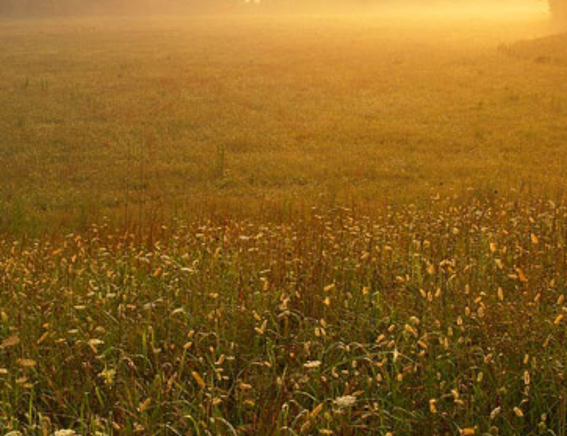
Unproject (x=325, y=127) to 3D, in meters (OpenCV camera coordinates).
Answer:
(1.57, -3.45, 26.08)

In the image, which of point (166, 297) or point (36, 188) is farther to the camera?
point (36, 188)

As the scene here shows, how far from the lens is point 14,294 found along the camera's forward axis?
724 cm

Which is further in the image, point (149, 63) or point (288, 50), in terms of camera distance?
point (288, 50)

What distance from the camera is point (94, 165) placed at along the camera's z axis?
2123 centimetres

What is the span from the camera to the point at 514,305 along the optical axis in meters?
6.21

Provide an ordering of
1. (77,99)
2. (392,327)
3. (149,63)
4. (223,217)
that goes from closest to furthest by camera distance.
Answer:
1. (392,327)
2. (223,217)
3. (77,99)
4. (149,63)

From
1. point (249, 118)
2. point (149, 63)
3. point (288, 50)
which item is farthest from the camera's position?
point (288, 50)

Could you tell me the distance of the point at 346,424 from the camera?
16.0 feet

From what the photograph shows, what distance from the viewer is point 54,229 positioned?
14.4 metres

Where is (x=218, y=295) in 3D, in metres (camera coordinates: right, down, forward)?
(-0.65, 0.75, 6.87)

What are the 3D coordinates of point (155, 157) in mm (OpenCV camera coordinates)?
(-4137, -1960, 21968)

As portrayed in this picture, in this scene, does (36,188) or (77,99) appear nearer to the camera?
(36,188)

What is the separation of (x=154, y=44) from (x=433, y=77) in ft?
127

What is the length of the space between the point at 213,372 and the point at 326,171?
571 inches

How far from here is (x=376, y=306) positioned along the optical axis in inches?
258

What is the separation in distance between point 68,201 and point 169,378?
1287 centimetres

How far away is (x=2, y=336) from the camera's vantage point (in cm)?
648

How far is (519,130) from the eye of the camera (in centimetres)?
2426

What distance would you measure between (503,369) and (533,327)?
0.53 m

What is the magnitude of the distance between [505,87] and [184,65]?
2489 cm

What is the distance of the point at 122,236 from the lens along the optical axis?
1110 cm

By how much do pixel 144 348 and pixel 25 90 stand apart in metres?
35.8
